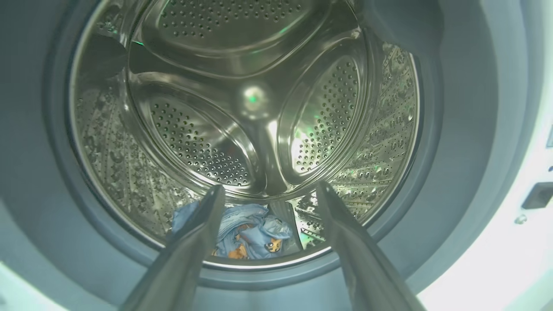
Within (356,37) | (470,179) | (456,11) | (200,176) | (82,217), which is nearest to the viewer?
(456,11)

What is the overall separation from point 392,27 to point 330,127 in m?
0.394

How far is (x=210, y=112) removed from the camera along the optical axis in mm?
459

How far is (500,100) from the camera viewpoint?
0.107 meters

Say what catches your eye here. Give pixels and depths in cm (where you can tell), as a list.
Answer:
- grey-blue gasket (453, 130): 13.9 cm
- steel drum (259, 95): 44.6 cm
- clothes (250, 233)

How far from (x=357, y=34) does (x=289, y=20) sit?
0.442ft

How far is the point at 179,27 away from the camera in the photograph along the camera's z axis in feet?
1.282

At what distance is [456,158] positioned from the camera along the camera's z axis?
0.470ft

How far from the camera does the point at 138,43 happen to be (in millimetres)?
394

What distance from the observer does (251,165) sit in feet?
1.718

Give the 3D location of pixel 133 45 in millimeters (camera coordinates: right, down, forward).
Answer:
(-265, -228, 391)

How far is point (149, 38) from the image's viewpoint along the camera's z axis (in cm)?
39.4

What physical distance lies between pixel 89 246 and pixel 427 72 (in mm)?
298

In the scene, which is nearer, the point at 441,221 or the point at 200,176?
the point at 441,221

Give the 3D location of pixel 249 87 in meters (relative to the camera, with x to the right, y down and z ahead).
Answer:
(-0.053, -0.161, 0.438)

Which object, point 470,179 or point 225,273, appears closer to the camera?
point 470,179

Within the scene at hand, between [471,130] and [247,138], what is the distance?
1.339ft

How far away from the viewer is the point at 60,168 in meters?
0.161
